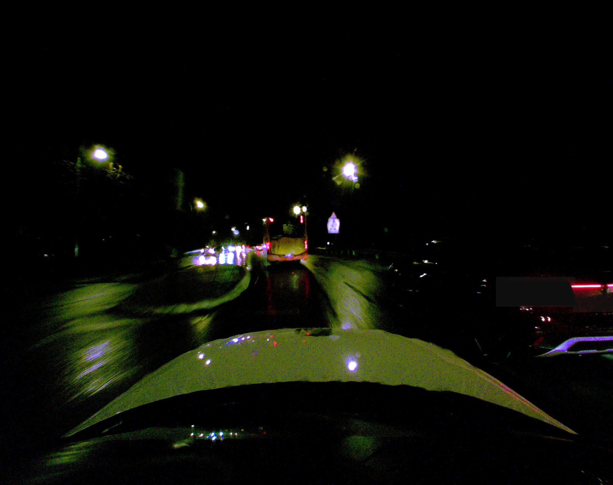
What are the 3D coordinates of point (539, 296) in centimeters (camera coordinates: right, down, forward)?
(228, 54, 229)

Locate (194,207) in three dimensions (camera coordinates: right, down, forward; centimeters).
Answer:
(-311, -89, 611)

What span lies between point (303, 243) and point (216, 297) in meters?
8.23

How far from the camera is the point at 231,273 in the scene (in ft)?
33.9

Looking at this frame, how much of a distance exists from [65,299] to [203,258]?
408 cm

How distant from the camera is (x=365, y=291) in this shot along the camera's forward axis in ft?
22.2

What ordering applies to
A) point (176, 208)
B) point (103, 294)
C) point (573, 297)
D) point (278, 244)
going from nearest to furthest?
point (573, 297), point (103, 294), point (278, 244), point (176, 208)

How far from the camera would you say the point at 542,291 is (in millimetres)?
2208

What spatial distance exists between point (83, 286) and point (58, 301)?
3.00m

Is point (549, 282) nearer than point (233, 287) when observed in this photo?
Yes

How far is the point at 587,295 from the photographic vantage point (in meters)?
2.14

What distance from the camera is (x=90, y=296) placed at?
22.4 feet

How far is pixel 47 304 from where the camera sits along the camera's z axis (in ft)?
19.2

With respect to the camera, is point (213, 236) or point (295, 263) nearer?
point (213, 236)

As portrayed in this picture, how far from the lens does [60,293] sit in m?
7.29

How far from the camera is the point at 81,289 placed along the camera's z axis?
7.98 m

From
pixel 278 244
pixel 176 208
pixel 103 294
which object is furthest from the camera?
pixel 176 208

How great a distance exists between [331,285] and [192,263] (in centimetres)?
435

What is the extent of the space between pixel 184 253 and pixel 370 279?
20.9 ft

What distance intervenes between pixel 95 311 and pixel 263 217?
871cm

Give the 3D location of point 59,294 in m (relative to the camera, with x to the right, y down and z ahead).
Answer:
(-7.87, 1.65, 7.18)

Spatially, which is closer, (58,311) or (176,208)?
(58,311)

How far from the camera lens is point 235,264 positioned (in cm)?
1411
